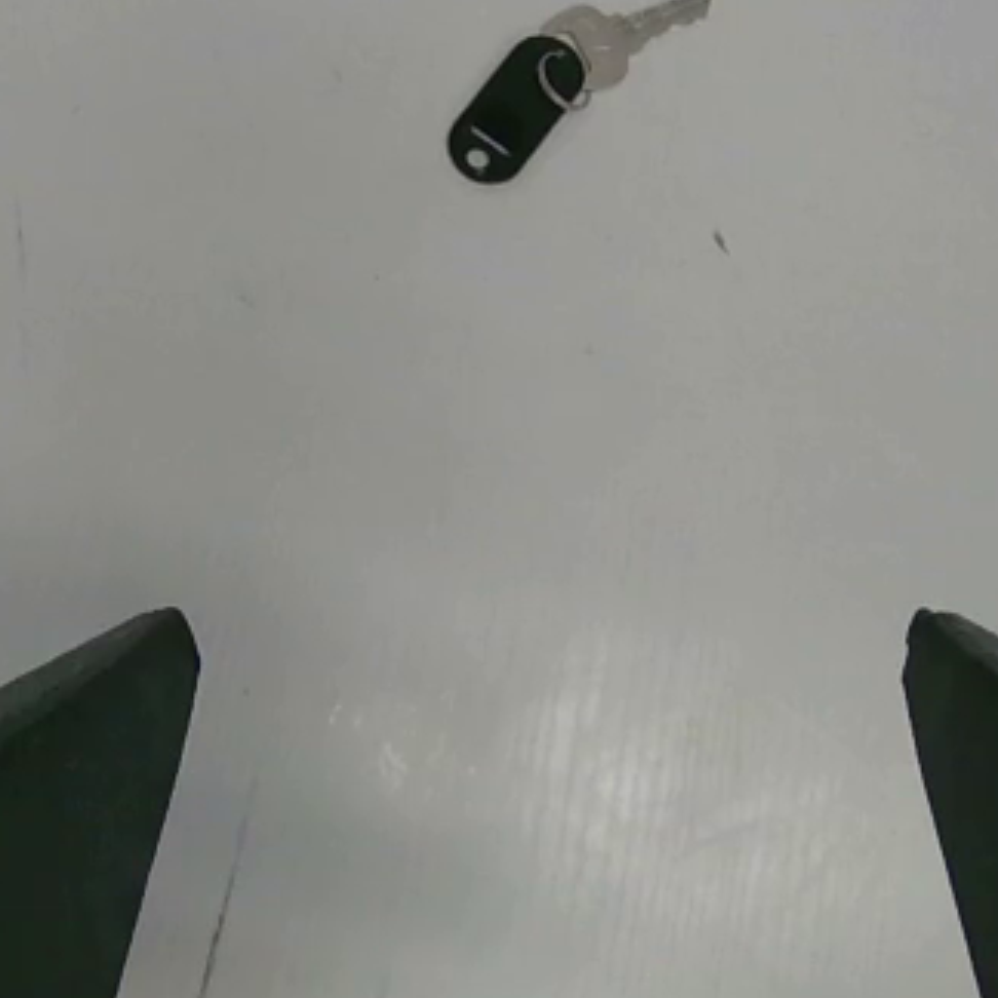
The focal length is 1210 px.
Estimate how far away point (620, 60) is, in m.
0.34
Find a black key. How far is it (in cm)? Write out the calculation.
Pixel: (512, 115)
Edges: (484, 85), (548, 134)
Apparent span = sqrt((548 - 484)^2 + (134 - 85)^2) = 81 px
Physical span ≈ 2.1 cm
Distance from the camera = focal length * physical span / apparent span = 1210 * 2.1 / 81 = 31.4 cm
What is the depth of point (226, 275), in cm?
30.6
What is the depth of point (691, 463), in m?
0.32
